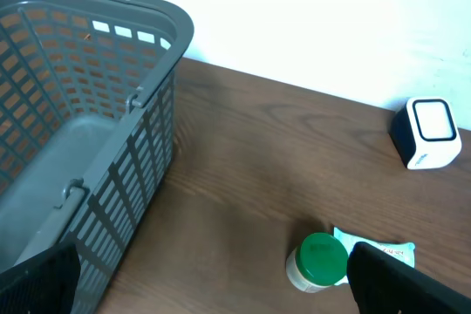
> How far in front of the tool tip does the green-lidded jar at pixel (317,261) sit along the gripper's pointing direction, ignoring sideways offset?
20.4 cm
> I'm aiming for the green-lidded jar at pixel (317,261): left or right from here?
right
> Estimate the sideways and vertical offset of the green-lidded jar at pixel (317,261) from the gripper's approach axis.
14.0 cm to the right; 21.6 cm down
